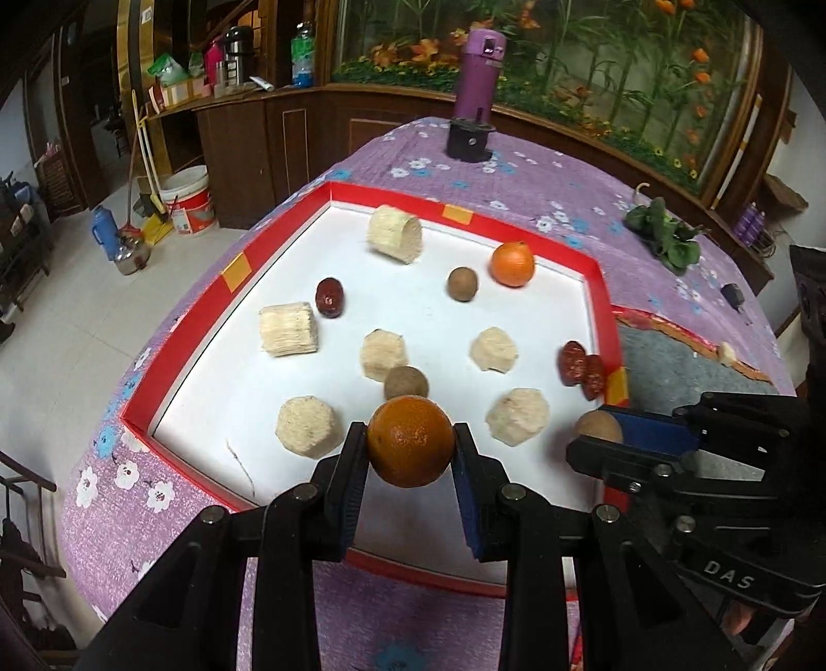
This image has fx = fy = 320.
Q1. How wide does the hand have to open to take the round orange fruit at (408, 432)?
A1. 1.2 in

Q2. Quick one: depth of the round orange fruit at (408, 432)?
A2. 3.9 in

